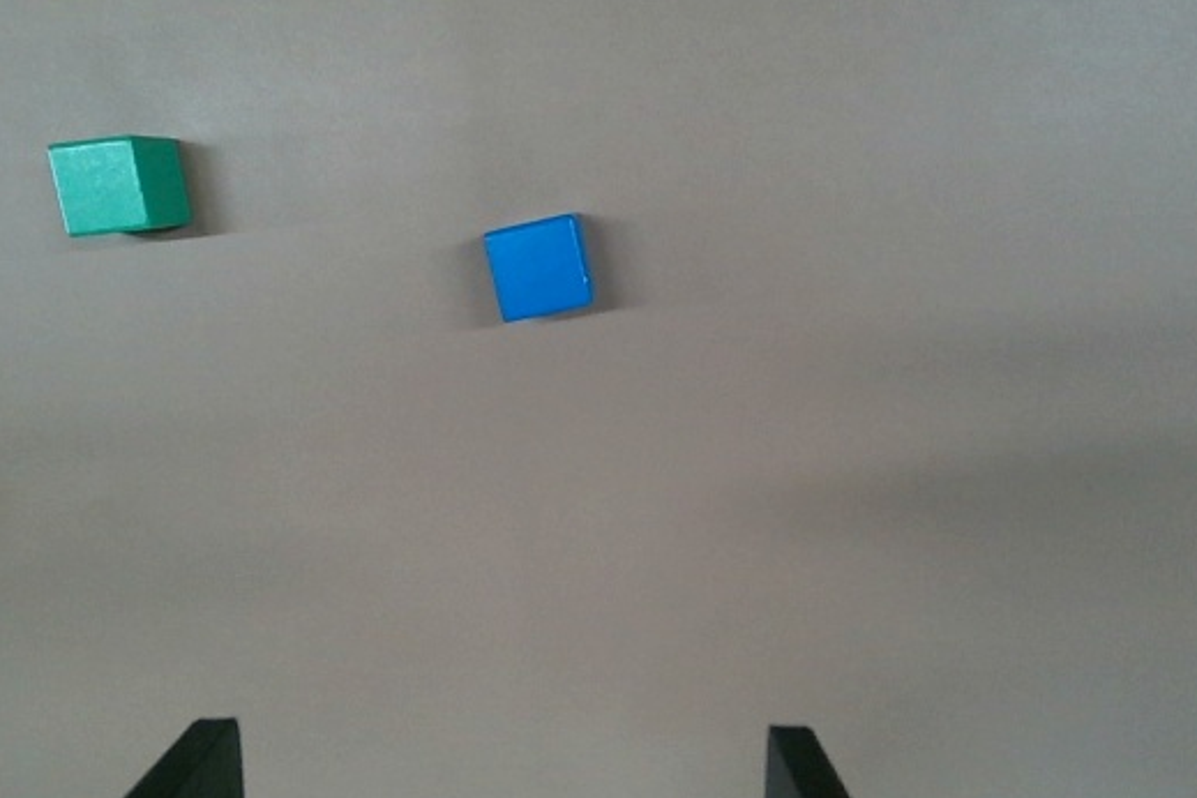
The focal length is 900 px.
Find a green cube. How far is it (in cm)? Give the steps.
Pixel: (118, 185)
Opposite edges: (114, 136), (125, 232)
Span in pixels = √((125 - 114)² + (232 - 136)²) = 97 px
Real span ≈ 5.1 cm
Distance = focal length × real span / span in pixels = 900 × 5.1 / 97 = 47.3 cm
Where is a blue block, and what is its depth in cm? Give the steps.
Pixel: (538, 257)
Opposite edges: (495, 279), (587, 257)
Span in pixels = √((587 - 495)² + (279 - 257)²) = 95 px
Real span ≈ 5.1 cm
Distance = focal length × real span / span in pixels = 900 × 5.1 / 95 = 48.3 cm
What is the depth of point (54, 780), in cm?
64.7
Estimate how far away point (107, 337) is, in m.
0.56
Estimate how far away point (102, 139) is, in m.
0.52
